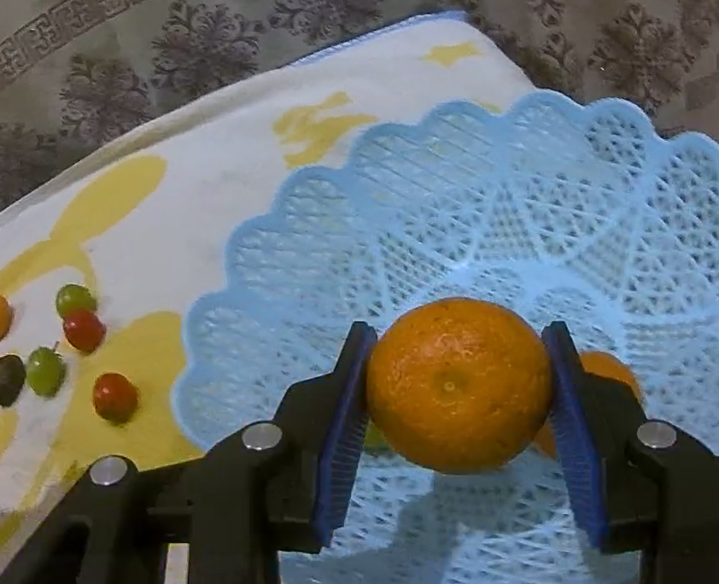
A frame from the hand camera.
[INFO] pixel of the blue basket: (501, 193)
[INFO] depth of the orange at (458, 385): 0.097 metres
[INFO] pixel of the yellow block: yellow block not found
